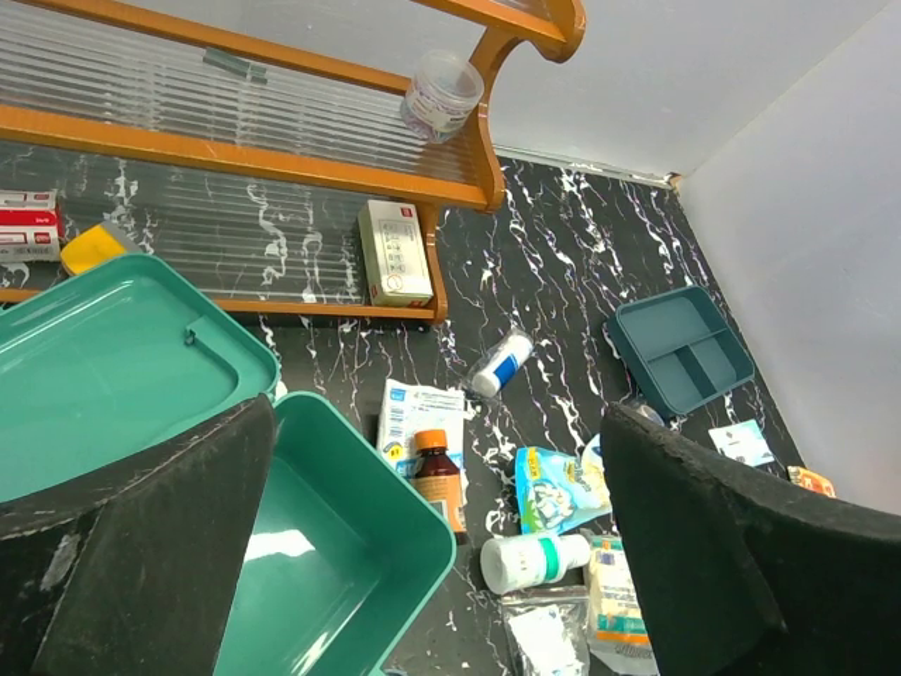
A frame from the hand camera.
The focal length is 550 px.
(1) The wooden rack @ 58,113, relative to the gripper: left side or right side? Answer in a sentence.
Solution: The side of the gripper that the wooden rack @ 58,113 is on is the left.
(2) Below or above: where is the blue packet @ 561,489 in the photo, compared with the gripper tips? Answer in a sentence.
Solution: The blue packet @ 561,489 appears below the gripper tips in the photo.
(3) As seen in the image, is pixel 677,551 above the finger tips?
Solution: Nope.
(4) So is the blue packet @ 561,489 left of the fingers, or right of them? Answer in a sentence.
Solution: With the gripper as reference, the blue packet @ 561,489 sits to the right.
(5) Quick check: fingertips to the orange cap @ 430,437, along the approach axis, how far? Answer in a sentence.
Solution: To be level with the orange cap @ 430,437, the gripper must still advance 16.6cm.
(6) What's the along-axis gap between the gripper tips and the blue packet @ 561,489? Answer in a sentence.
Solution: Ignoring sideways offset, the blue packet @ 561,489 is ahead of the fingertips along the gripper's pointing direction by 15.8cm.
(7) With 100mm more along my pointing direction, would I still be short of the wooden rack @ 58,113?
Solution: Yep.
